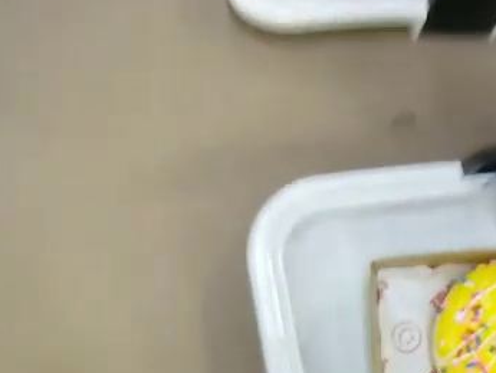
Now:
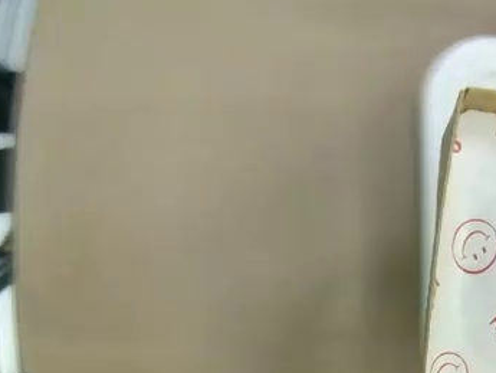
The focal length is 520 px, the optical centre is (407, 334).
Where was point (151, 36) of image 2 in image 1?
[1, 239]
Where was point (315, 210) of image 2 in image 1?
out of view
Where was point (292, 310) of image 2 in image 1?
out of view
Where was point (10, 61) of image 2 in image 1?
out of view
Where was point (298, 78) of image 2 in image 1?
[135, 260]
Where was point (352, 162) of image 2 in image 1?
[201, 335]
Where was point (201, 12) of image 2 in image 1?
[39, 207]
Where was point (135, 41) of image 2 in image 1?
out of view
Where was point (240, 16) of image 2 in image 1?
[74, 205]
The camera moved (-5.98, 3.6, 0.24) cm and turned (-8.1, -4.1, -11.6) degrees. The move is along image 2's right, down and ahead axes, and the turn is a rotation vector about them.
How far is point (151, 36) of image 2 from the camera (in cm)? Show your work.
Same point in image 1: (1, 239)
Lens distortion: too large to triangulate
Depth by eye ≈ 24.6 cm
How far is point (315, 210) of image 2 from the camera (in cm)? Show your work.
Same point in image 1: out of view, so can't triangulate
Depth by eye ≈ 28.2 cm
